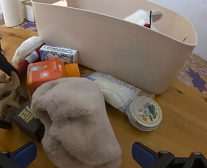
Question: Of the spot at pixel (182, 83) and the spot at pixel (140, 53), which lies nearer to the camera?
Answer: spot at pixel (140, 53)

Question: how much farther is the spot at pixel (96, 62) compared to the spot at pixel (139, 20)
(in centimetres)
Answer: 5.1

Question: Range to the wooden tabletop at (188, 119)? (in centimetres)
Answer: 23.2

